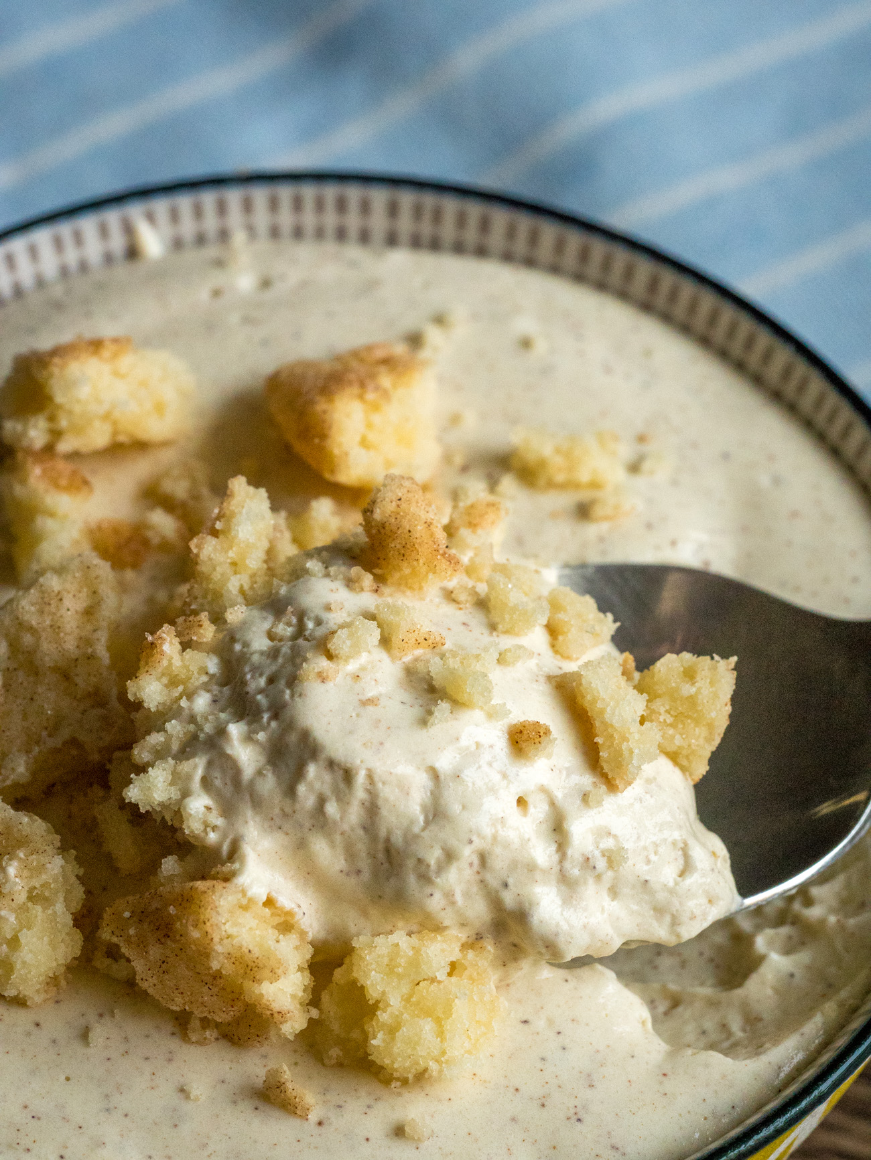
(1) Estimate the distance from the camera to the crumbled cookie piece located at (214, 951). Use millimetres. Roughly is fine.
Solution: 208 mm
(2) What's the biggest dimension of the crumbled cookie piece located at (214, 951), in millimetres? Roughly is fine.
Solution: 24 mm
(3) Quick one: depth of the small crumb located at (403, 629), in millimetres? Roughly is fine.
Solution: 218 mm
